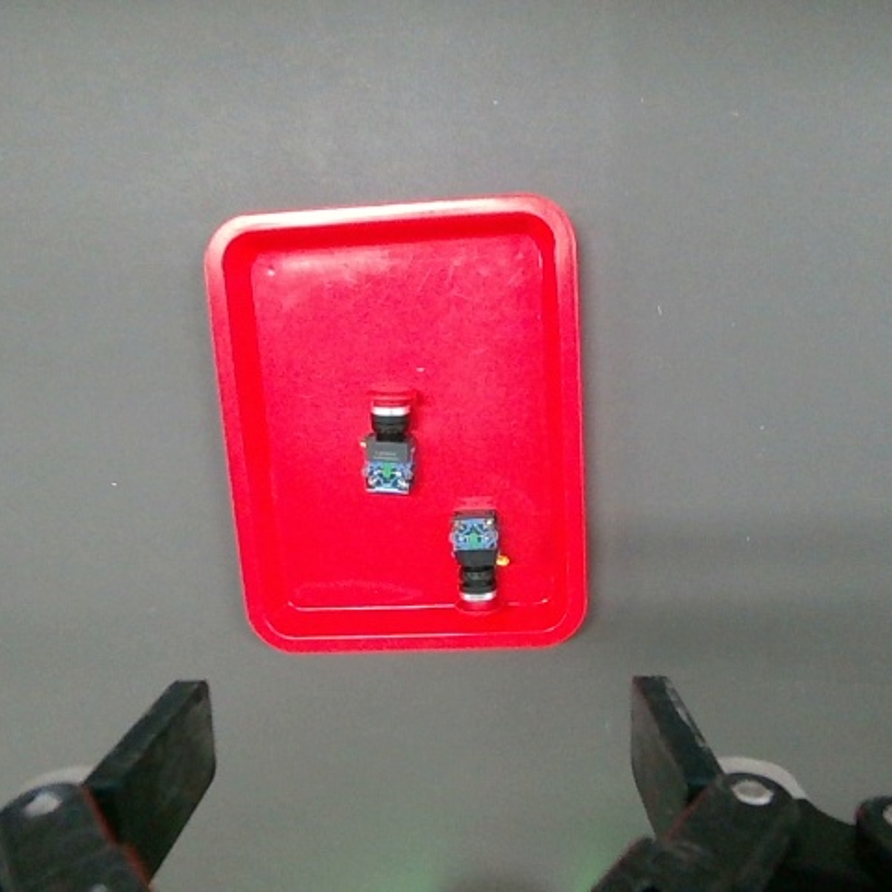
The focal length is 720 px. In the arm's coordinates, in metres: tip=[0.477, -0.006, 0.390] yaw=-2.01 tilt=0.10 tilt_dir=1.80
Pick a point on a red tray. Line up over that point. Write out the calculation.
Red tray: at (248, 537)
Spot straight below the gripper: (498, 457)
Offset right in the picture ≈ -0.197 m
Offset up in the picture ≈ -0.060 m
Picture right, in the arm's axes = (cos(yaw), sin(yaw)) = (cos(-2.01), sin(-2.01)) = (-0.425, -0.905)
Picture up, in the arm's axes = (-sin(yaw), cos(yaw)) = (0.905, -0.425)
Move = offset right * picture right + offset up * picture up = -0.197 * (-0.425, -0.905) + (-0.060) * (0.905, -0.425) = (0.029, 0.204) m
Target = tip + move = (0.477, -0.006) + (0.029, 0.204) = (0.506, 0.198) m
Length of the move = sqrt(0.029^2 + 0.204^2) = 0.206 m
Lined up already (within 0.02 m)? 0.206 >= 0.02, so no
